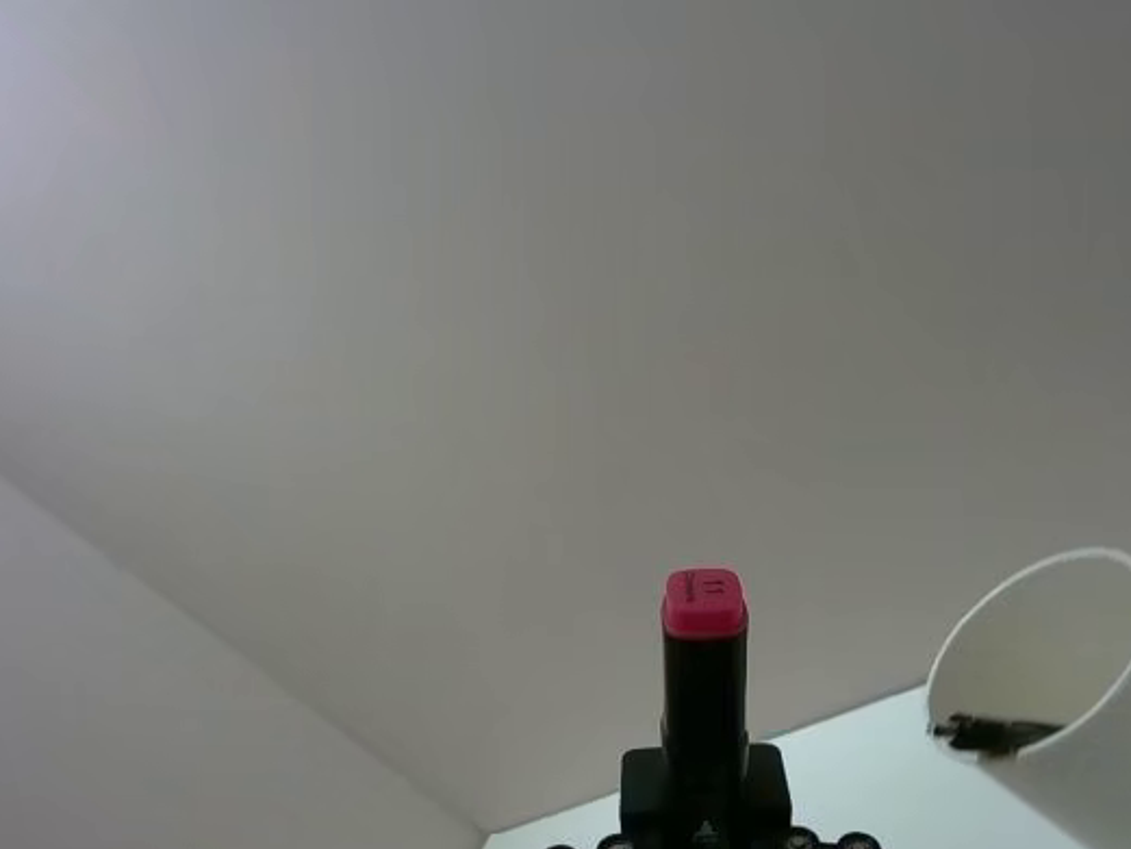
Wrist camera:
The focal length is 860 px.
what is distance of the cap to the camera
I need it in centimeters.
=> 14.3 cm
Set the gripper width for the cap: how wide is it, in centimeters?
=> 1.4 cm
